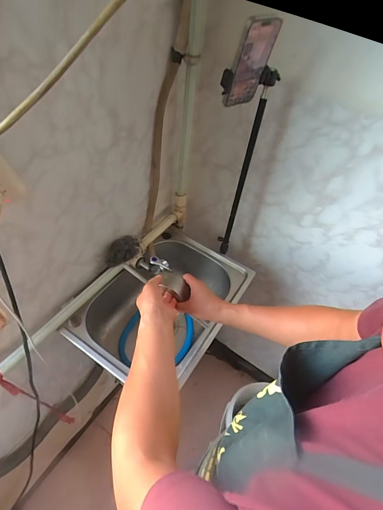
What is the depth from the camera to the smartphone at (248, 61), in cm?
53.4
